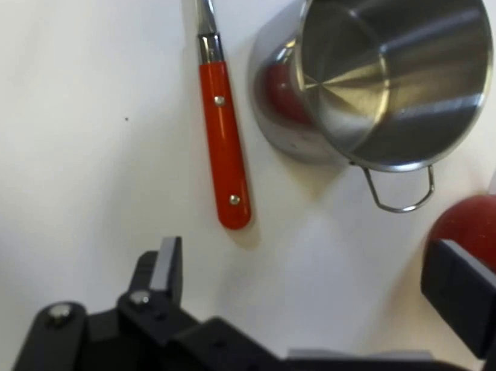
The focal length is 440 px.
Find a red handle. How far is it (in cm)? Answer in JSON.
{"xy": [225, 145], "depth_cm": 22.4}
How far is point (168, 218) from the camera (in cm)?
23.1
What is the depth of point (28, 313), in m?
0.22
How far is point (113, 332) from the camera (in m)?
0.11
